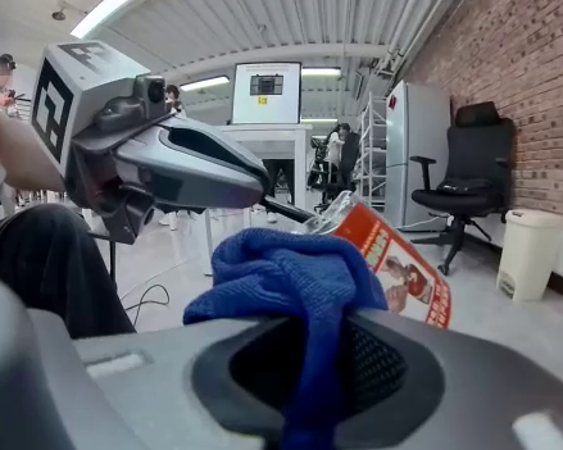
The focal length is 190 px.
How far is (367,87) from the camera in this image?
3191mm

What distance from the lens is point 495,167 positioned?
0.734m

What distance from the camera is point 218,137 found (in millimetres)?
150

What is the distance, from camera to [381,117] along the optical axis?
8.255 feet

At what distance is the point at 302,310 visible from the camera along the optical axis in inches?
3.47

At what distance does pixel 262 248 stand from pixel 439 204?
45.44 inches

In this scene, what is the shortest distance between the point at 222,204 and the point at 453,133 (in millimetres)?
1760

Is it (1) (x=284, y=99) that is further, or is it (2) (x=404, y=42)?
(2) (x=404, y=42)

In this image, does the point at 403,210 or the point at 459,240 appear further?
the point at 403,210

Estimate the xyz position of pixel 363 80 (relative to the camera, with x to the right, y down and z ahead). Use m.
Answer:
(1.549, -2.956, 3.054)

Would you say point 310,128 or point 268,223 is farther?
point 268,223

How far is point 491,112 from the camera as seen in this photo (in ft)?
2.250

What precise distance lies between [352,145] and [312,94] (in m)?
2.533

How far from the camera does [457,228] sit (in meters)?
0.873

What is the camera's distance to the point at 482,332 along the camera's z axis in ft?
1.330

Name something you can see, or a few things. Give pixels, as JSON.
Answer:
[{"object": "tag", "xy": [403, 264]}]

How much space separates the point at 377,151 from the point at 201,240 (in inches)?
112.57

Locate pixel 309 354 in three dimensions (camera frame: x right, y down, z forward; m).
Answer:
(0.012, 0.065, 0.087)
